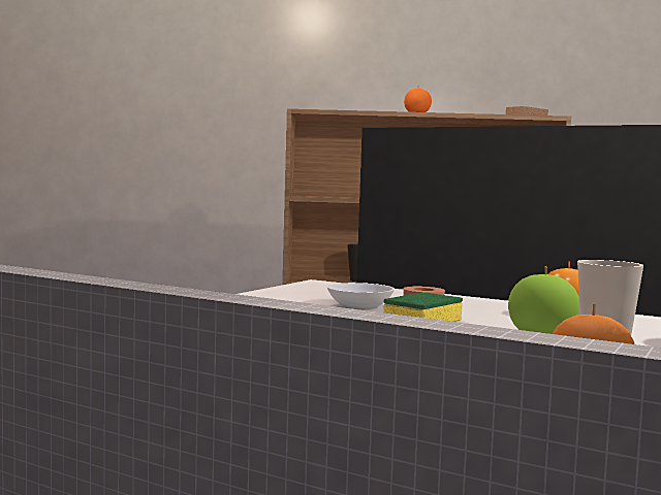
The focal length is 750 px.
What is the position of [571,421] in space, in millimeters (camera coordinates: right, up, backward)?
(80, -57, -250)

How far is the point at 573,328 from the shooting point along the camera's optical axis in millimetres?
662

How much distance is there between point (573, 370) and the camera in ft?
0.817

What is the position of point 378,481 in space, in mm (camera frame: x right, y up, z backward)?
(18, -89, -287)

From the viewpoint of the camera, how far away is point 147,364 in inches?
13.47

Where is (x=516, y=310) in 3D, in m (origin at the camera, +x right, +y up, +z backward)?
(0.220, -0.075, -0.892)

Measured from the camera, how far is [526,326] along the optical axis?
0.889 meters

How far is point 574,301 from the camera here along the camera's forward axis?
0.881 meters

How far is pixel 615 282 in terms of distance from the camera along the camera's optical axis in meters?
0.777

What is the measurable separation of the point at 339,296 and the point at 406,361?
787mm

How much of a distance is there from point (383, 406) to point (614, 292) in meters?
0.565

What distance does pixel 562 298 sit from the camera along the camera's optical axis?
873 mm

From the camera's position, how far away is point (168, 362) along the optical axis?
0.335 metres

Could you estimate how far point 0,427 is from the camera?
0.397 m

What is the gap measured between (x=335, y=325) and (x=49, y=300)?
163mm
